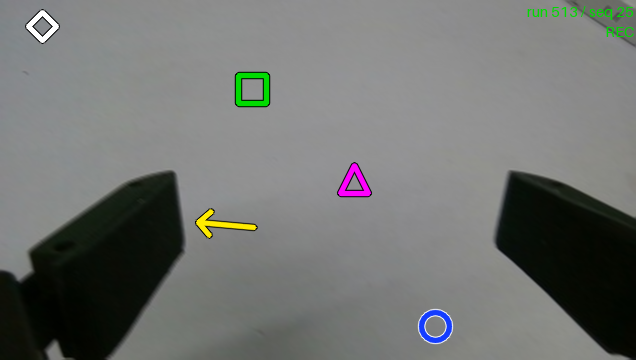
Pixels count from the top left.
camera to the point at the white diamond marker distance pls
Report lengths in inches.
8.8 inches

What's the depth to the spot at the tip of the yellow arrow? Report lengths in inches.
6.3 inches

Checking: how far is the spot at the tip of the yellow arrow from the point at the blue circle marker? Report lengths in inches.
4.8 inches

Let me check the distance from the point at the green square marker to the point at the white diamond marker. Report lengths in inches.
6.1 inches

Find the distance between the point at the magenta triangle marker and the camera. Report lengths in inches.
7.4 inches

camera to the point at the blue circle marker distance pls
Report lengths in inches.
5.8 inches

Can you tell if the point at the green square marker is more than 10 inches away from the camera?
No

